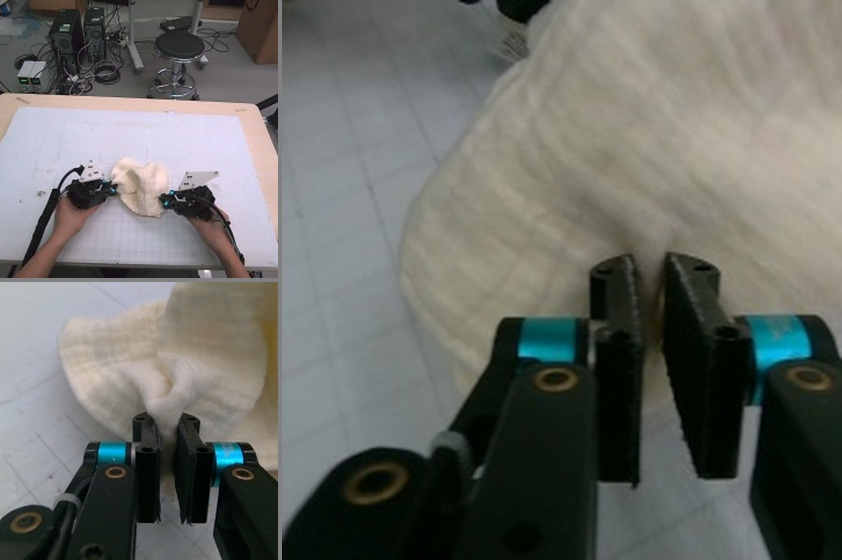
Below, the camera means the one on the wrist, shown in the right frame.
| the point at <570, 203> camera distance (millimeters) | 104 |
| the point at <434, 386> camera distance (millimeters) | 131 |
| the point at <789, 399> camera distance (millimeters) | 62 |
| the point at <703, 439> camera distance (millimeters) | 77 |
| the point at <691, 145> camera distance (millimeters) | 102 |
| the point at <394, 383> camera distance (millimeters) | 135 |
